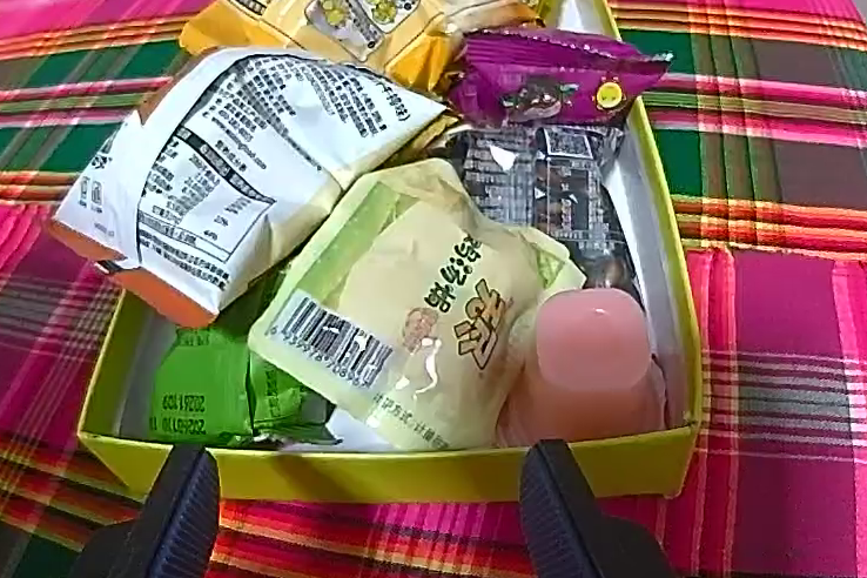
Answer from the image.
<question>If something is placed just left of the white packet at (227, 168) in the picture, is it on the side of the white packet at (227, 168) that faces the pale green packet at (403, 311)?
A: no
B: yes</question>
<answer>A</answer>
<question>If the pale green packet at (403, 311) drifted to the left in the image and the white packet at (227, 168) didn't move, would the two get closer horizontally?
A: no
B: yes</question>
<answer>B</answer>
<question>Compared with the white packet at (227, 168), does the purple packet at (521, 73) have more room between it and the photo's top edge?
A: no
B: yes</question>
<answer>A</answer>
